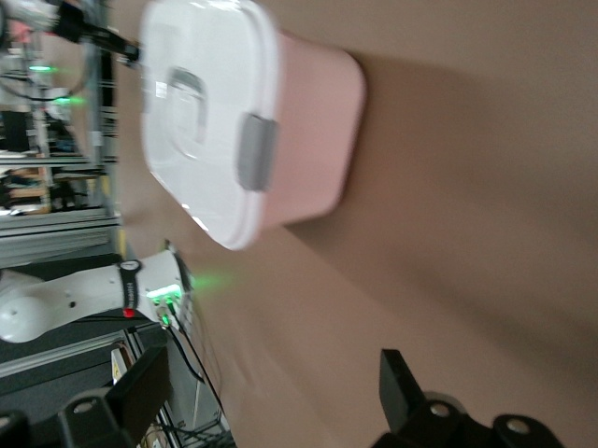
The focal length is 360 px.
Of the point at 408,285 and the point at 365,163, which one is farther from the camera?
the point at 365,163

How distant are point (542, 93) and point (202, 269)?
0.720 metres

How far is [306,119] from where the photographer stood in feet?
1.127

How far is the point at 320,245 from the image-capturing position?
48.8 cm

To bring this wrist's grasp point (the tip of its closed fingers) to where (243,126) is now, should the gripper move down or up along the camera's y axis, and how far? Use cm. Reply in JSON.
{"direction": "up", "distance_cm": 14.8}

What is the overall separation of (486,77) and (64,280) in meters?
0.902

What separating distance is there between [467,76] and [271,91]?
16.8 centimetres

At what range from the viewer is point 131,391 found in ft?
0.381

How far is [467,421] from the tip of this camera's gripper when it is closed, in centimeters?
8.4

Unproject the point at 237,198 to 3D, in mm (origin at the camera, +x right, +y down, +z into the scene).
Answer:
(-61, -26, 347)

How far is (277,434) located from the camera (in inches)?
25.22

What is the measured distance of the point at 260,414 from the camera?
688 mm

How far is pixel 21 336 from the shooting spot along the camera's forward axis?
2.386 ft

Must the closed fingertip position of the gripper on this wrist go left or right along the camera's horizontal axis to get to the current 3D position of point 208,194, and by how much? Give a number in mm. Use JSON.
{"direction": "left", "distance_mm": 90}

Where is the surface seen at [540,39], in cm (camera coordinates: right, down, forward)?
(17.6, -13.7, 26.3)

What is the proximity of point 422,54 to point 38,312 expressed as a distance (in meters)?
0.846

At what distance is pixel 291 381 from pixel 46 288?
1.899 feet

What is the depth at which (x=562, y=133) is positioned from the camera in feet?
0.852

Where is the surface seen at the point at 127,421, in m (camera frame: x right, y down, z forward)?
(-0.056, 0.063, 0.115)

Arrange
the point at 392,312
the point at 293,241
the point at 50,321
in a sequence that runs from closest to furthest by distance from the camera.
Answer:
1. the point at 392,312
2. the point at 293,241
3. the point at 50,321

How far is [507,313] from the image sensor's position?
0.306 meters

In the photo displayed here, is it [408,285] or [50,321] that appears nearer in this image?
[408,285]

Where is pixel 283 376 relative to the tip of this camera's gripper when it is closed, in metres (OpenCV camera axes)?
(-0.019, 0.193, 0.439)

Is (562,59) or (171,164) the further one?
(171,164)

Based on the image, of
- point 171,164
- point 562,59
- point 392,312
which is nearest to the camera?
point 562,59

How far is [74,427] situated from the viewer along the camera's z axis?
9.8 cm

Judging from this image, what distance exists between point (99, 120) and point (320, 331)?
182.9 cm
